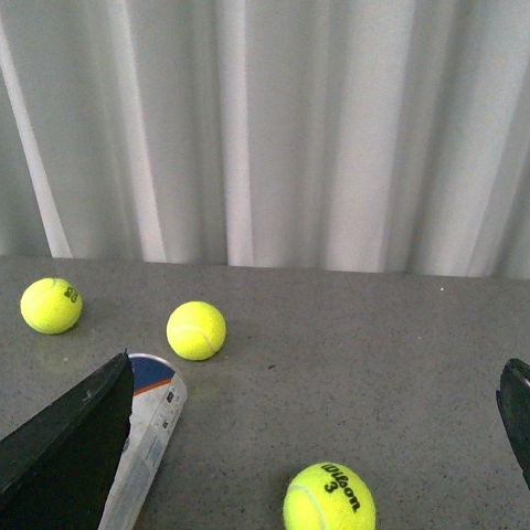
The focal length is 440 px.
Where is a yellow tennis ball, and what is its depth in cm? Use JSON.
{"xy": [330, 499], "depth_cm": 29.7}
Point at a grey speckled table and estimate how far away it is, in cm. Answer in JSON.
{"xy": [416, 364], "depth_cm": 51.7}
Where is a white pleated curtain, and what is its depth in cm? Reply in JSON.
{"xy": [284, 133], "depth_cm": 60.9}
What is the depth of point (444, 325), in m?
0.585
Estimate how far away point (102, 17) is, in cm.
54.5
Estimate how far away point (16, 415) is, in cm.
44.3
